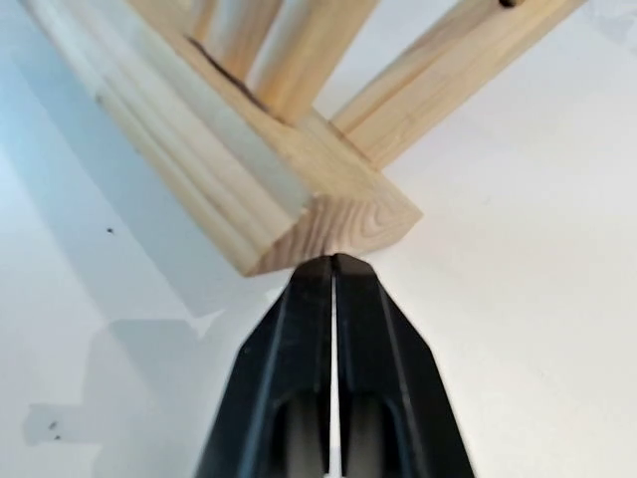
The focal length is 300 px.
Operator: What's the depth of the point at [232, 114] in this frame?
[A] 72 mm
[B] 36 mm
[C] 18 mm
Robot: [A] 72 mm
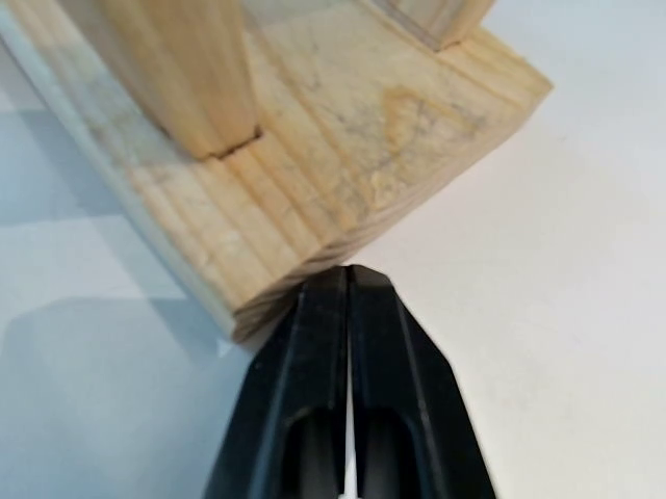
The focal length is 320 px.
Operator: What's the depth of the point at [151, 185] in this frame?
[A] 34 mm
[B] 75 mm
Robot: [B] 75 mm
